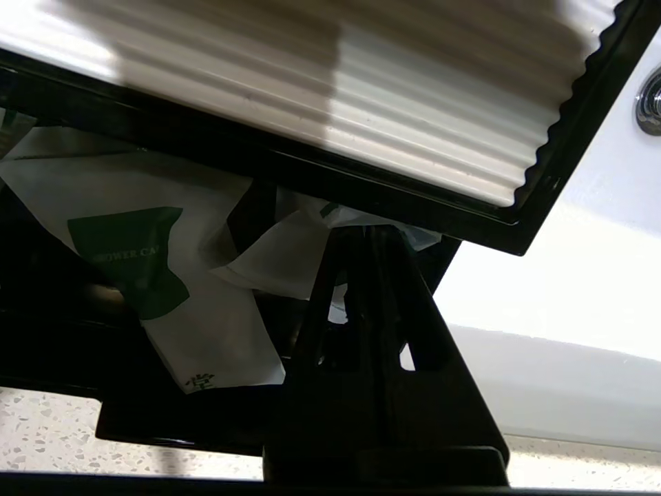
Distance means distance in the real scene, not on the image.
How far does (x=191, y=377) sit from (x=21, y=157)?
0.078m

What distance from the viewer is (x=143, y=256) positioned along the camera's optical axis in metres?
0.125

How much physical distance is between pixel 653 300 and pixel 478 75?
0.463 m

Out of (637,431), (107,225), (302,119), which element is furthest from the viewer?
(637,431)

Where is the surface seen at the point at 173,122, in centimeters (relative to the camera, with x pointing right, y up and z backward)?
(-3.0, 2.4, -8.5)

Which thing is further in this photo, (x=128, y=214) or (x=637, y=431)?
(x=637, y=431)

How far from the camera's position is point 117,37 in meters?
0.081

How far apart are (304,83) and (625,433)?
0.368 metres

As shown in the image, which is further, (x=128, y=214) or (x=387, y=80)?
(x=128, y=214)

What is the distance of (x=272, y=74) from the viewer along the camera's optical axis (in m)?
0.088

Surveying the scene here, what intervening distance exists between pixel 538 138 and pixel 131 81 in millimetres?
87

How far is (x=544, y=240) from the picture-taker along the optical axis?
39.9 centimetres

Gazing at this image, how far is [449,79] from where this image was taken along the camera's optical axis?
0.316ft

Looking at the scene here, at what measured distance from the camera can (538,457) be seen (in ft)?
0.975

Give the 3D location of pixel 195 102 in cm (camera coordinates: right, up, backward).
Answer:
(-2.6, 2.8, -8.7)

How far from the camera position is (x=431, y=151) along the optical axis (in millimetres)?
102

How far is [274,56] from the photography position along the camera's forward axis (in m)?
0.087

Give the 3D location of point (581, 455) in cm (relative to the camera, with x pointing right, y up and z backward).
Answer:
(17.1, -14.1, -30.2)

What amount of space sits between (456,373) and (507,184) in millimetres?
50

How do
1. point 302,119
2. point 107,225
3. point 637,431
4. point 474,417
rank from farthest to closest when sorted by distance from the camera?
point 637,431 → point 107,225 → point 302,119 → point 474,417

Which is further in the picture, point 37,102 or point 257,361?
point 257,361

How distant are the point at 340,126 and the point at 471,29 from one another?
32 millimetres

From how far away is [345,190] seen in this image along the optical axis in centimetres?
9.7
